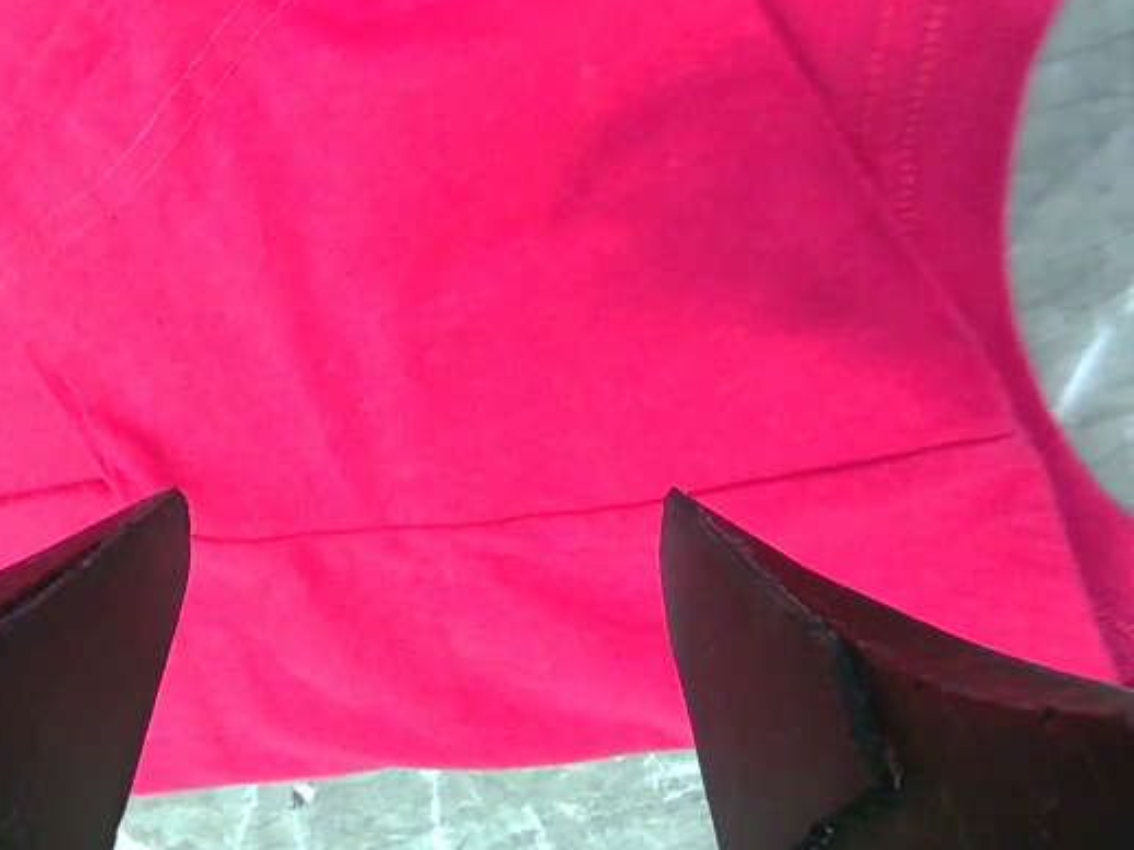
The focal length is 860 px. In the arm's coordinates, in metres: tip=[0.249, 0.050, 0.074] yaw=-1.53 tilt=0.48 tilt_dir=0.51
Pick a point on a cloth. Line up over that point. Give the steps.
Cloth: pixel (425, 226)
Where the gripper would land: (489, 375)
Gap right in the image: about -0.015 m
Gap up in the image: about 0.036 m
Image right, in the arm's axes = (cos(yaw), sin(yaw)) = (cos(-1.53), sin(-1.53)) = (0.041, -0.999)
Image up, in the arm's axes = (-sin(yaw), cos(yaw)) = (0.999, 0.041)
Move = gap right * image right + gap up * image up = -0.015 * (0.041, -0.999) + 0.036 * (0.999, 0.041) = (0.035, 0.016) m
Target = tip + move = (0.249, 0.050) + (0.035, 0.016) = (0.284, 0.066) m
Length of the move = sqrt(0.035^2 + 0.016^2) = 0.038 m
Lined up to begin with (within 0.02 m)? 0.038 >= 0.02, so no
